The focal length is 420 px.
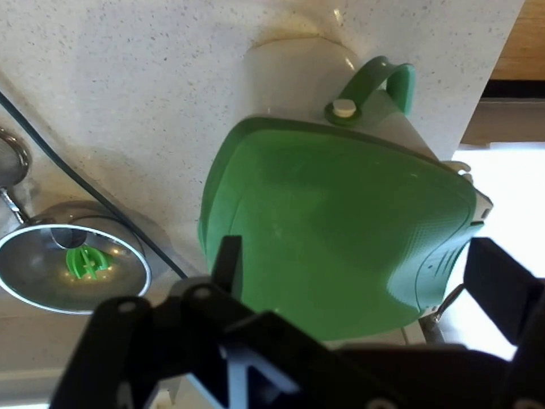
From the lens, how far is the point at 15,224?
22.87 inches

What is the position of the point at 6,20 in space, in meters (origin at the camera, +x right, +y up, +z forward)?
(-0.253, 0.175, 0.398)

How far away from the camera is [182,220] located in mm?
615

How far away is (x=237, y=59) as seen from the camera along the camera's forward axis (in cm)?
45.0

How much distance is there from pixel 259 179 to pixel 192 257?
0.432m

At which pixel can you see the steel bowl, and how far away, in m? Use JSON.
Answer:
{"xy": [36, 272], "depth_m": 0.585}

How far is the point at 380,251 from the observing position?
0.325 meters

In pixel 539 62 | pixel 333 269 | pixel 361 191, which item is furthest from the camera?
pixel 539 62

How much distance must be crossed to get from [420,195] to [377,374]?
0.716ft

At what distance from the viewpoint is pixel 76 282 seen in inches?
24.12

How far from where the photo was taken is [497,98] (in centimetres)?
161.7

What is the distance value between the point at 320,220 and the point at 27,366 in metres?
0.624

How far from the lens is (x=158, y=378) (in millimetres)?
115

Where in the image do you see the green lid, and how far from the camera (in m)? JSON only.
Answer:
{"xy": [328, 227], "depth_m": 0.302}

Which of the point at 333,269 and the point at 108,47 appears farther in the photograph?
the point at 108,47

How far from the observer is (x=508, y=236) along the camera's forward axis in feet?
4.039

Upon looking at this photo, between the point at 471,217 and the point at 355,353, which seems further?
the point at 471,217

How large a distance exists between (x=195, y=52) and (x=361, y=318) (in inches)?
12.47

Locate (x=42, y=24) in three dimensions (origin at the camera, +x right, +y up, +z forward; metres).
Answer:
(-0.222, 0.174, 0.404)
